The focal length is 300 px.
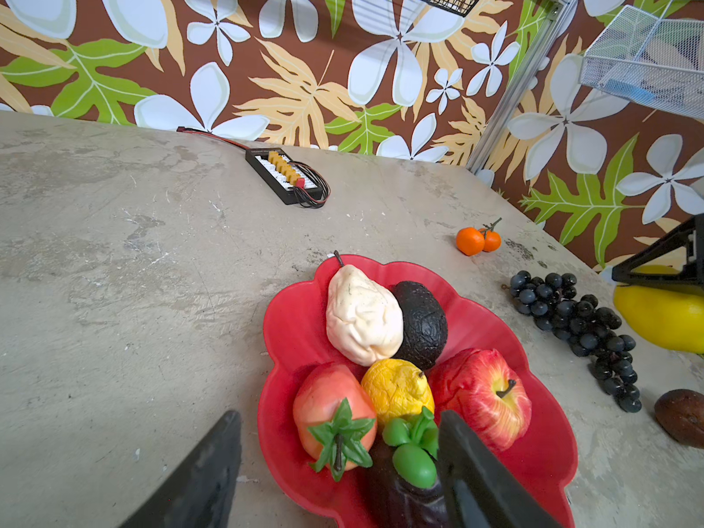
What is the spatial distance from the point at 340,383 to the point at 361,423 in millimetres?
26

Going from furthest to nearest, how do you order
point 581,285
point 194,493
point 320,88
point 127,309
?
1. point 320,88
2. point 581,285
3. point 127,309
4. point 194,493

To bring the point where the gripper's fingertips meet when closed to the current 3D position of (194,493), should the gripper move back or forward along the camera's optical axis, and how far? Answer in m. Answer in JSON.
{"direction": "back", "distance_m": 0.031}

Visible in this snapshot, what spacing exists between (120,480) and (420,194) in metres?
0.585

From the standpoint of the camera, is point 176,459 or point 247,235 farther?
point 247,235

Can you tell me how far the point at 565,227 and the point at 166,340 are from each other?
0.827 m

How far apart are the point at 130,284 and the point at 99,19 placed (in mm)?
404

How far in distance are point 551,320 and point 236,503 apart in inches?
16.03

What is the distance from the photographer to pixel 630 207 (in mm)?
617

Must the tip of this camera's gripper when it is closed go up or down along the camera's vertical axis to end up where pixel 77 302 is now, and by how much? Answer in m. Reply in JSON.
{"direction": "up", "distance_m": 0.020}

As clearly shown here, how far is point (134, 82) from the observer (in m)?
0.466

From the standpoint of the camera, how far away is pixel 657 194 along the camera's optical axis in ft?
1.912

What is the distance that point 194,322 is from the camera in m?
0.262

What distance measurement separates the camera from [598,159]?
25.92 inches

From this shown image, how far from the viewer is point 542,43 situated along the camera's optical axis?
2.371 ft

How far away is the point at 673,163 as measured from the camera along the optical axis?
0.561 metres

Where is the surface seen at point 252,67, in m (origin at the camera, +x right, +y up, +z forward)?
(-0.179, 0.330, 0.524)

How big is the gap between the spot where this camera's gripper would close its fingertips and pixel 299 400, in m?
0.113

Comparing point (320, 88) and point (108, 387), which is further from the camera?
point (320, 88)

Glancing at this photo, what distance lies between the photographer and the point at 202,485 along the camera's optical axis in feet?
0.220

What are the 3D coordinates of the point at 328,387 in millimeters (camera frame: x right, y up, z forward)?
(-16, -76, 196)

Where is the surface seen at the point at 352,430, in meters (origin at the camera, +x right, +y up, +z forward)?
(0.000, -0.096, 0.185)

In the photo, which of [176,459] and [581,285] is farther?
[581,285]

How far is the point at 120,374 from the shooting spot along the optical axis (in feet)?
0.701

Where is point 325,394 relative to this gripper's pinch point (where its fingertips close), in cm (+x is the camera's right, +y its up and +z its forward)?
(-1.3, -2.9, 9.8)

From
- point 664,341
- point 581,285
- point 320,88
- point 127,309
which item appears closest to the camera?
point 127,309

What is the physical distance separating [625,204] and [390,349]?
2.193ft
